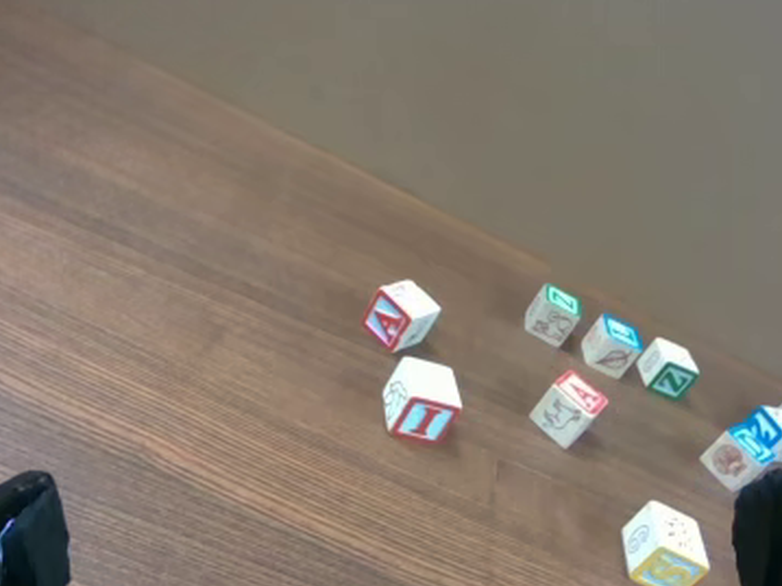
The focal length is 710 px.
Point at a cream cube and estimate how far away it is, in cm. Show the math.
Pixel: (665, 552)
Endpoints: (634, 580), (693, 522)
Size in the image = √((693 - 634)² + (580 - 522)²) = 83 px
Real size ≈ 4.3 cm
Distance = focal length × real size / size in the image = 710 × 4.3 / 83 = 36.8 cm
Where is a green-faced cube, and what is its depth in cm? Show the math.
Pixel: (665, 364)
Endpoints: (645, 351), (691, 385)
Size in the image = √((691 - 645)² + (385 - 351)²) = 57 px
Real size ≈ 4.1 cm
Distance = focal length × real size / size in the image = 710 × 4.1 / 57 = 51.1 cm
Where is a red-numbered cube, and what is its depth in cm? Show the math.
Pixel: (419, 391)
Endpoints: (422, 360), (422, 441)
Size in the image = 441 - 360 = 81 px
Real size ≈ 4.1 cm
Distance = focal length × real size / size in the image = 710 × 4.1 / 81 = 35.9 cm
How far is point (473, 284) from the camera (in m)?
0.545
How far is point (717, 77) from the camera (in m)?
0.555
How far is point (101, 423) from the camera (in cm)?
29.0
